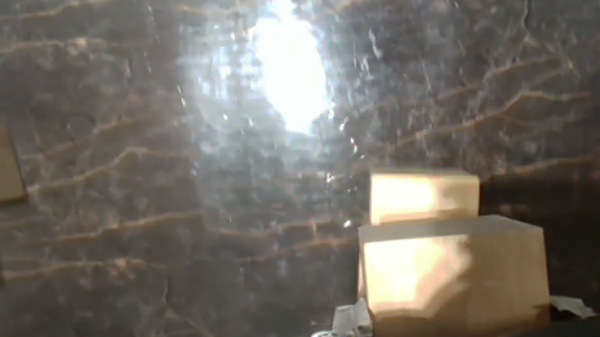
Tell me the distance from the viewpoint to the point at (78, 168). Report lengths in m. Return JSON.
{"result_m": 0.400}
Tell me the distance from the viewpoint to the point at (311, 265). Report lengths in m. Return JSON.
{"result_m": 0.390}
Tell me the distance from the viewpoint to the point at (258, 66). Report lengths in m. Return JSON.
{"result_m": 0.383}
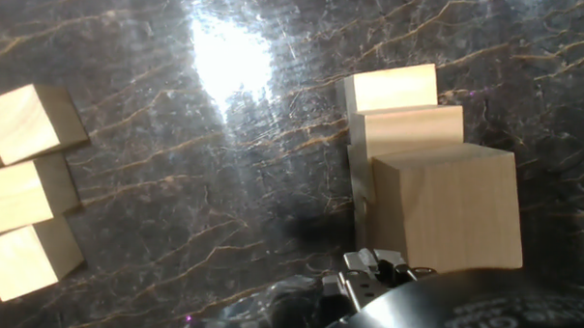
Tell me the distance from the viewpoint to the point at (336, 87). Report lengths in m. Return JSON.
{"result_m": 0.382}
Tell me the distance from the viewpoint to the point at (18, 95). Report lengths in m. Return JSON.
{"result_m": 0.329}
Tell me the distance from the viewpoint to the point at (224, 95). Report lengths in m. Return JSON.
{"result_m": 0.381}
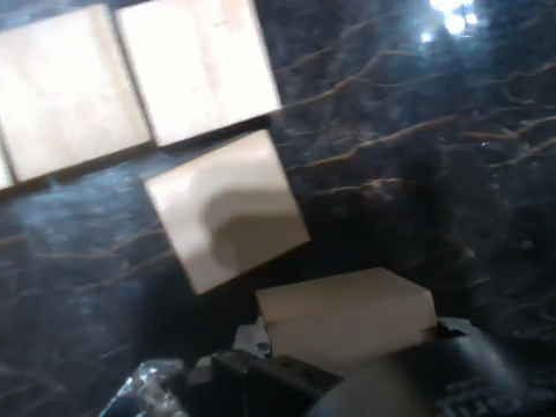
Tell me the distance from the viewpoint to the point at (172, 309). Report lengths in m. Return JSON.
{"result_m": 0.299}
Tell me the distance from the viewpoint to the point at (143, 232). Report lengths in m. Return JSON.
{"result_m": 0.290}
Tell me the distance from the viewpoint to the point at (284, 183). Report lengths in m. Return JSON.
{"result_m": 0.247}
